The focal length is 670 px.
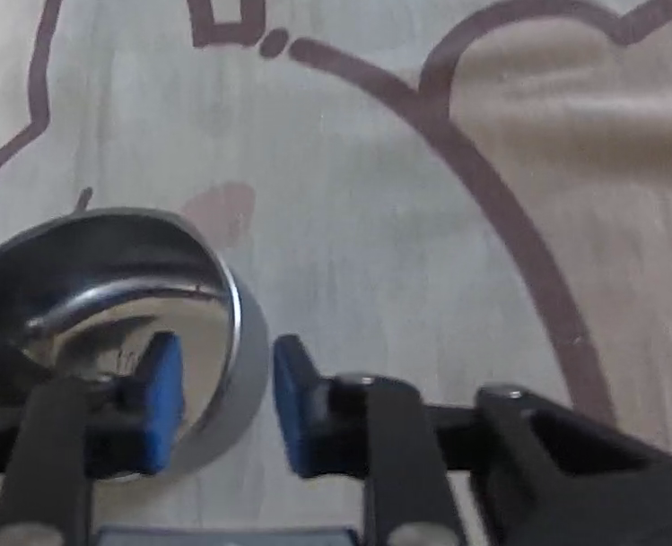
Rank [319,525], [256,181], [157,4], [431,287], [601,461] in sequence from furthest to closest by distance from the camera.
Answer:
[157,4], [256,181], [431,287], [319,525], [601,461]

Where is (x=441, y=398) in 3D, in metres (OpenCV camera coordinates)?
(0.030, 0.035, 0.181)

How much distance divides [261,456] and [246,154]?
10.4 centimetres

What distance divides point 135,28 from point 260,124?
90 millimetres

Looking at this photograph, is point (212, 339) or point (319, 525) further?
point (212, 339)

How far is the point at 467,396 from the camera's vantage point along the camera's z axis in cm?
17.9

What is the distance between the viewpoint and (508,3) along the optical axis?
215 mm

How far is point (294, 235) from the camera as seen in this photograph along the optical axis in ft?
0.695

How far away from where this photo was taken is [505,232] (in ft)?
0.626

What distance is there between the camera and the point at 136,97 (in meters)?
0.254

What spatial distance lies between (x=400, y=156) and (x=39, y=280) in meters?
0.121

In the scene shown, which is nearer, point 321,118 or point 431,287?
point 431,287

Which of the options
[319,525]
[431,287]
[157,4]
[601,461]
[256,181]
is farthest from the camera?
[157,4]

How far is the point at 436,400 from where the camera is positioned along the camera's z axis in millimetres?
181

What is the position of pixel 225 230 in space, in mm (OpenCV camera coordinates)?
(-36, -14, 218)

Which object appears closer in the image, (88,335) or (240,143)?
(88,335)

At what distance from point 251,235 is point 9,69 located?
177 mm

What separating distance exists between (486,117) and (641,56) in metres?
0.057

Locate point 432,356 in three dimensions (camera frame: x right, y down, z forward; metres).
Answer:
(0.027, 0.024, 0.186)

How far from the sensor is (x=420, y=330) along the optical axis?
189 mm

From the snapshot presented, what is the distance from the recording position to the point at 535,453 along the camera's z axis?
0.251ft

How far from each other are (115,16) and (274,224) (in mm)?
142

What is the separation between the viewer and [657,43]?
0.192 meters
